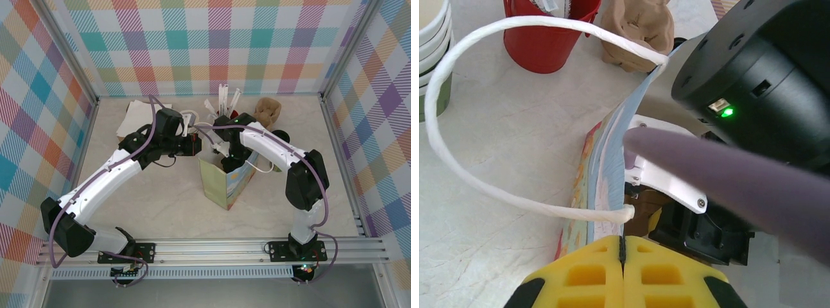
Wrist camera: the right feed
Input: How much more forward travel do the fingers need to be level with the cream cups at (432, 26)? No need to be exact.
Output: 101 mm
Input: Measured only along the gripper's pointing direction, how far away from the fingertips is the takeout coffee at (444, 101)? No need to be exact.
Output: 186 mm
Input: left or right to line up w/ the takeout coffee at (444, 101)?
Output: left
